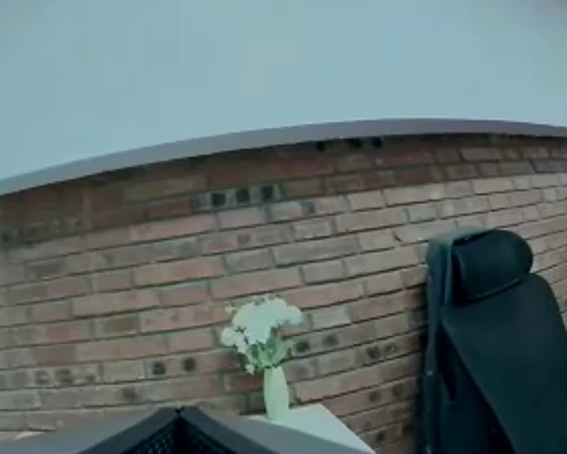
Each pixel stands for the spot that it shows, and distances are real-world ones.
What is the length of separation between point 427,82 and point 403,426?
3.154 ft

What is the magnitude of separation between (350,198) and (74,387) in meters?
0.906

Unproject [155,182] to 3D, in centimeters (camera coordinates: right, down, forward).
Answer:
(-33.6, -12.7, 77.4)

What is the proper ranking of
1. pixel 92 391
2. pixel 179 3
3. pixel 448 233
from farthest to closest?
pixel 448 233 > pixel 179 3 > pixel 92 391

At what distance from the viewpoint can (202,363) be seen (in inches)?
27.16

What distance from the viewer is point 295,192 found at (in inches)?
33.99

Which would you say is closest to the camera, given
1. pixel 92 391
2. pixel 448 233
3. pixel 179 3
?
pixel 92 391

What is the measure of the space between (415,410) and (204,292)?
0.680 metres

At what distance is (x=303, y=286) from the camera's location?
80.4 centimetres

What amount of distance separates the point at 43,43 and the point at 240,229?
0.781 m

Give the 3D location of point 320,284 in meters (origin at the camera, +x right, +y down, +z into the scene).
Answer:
(0.097, 0.146, 0.817)

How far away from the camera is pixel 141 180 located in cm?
76.5

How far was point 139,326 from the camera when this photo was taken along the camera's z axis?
0.671 metres

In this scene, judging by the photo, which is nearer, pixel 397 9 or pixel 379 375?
pixel 379 375

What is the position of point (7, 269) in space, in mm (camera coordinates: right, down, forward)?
(-740, 106, 604)

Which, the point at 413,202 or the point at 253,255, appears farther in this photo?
the point at 413,202

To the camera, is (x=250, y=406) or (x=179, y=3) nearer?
(x=250, y=406)

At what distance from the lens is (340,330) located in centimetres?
80.0

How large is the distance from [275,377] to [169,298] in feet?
1.044

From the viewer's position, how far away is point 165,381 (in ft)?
2.148

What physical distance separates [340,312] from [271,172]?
0.415 metres

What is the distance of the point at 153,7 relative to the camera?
2.437 feet

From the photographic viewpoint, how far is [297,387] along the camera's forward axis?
736 mm
